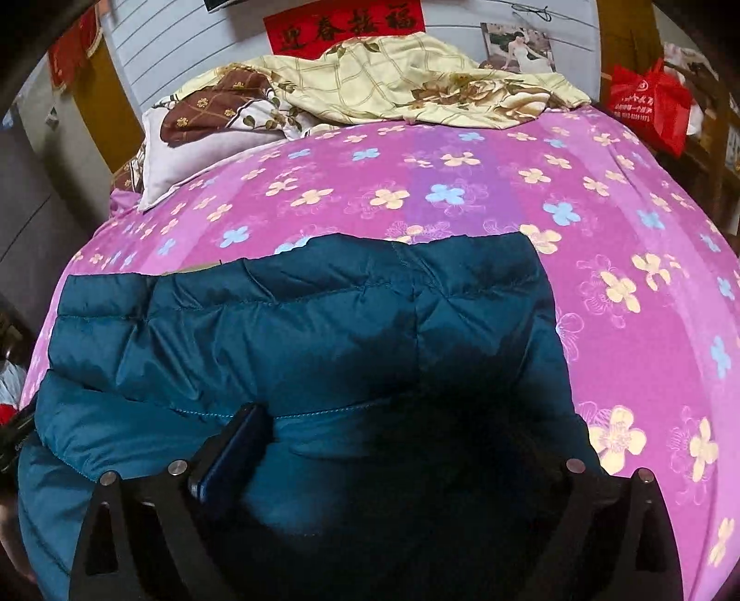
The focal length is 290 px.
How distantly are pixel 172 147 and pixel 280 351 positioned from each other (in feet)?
2.22

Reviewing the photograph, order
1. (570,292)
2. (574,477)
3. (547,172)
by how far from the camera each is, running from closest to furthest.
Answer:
(574,477) < (570,292) < (547,172)

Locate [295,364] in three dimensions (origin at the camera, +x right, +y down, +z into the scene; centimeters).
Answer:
(-2.8, 1.4, 10.1)

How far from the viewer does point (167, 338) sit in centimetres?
10.4

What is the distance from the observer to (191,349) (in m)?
0.10

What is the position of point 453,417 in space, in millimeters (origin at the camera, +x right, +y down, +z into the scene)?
(32, 36, 107)

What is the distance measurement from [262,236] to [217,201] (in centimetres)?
18.4

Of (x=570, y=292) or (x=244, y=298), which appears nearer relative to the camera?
(x=244, y=298)

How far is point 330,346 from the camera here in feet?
0.33

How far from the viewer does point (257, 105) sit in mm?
435

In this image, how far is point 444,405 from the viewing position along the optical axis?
0.11 metres

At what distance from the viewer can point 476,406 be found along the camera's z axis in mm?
104

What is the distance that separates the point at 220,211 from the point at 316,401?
341 millimetres

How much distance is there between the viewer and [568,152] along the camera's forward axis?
0.28 meters

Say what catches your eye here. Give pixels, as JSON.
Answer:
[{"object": "red bag", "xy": [648, 107]}]

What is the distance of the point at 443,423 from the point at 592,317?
4.99 inches

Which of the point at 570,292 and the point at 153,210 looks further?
the point at 153,210

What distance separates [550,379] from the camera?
9.5 centimetres
